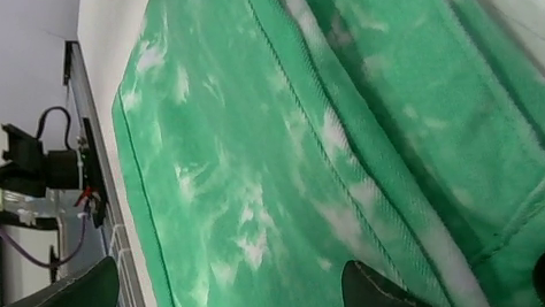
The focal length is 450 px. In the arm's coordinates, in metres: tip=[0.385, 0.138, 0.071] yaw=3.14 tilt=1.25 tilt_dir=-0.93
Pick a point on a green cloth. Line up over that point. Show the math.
Green cloth: at (319, 114)
Going straight down, the gripper lands at: (309, 266)
Gap right in the image: about 0.010 m
Gap up in the image: about 0.053 m
Image right, in the arm's axes = (cos(yaw), sin(yaw)) = (cos(3.14), sin(3.14)) = (-1.000, 0.002)
Image up, in the arm's axes = (-sin(yaw), cos(yaw)) = (-0.002, -1.000)
Move = gap right * image right + gap up * image up = 0.010 * (-1.000, 0.002) + 0.053 * (-0.002, -1.000) = (-0.010, -0.053) m
Target = tip + move = (0.385, 0.138) + (-0.010, -0.053) = (0.375, 0.085) m
Length of the move = sqrt((-0.010)^2 + (-0.053)^2) = 0.054 m
Lined up to begin with (within 0.02 m)? 0.054 >= 0.02, so no
